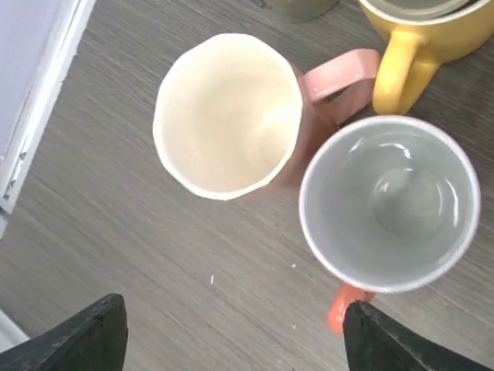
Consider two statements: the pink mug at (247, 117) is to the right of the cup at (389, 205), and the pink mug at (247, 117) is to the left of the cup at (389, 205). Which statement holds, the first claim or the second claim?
the second claim

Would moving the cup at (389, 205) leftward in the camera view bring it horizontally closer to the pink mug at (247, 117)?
yes

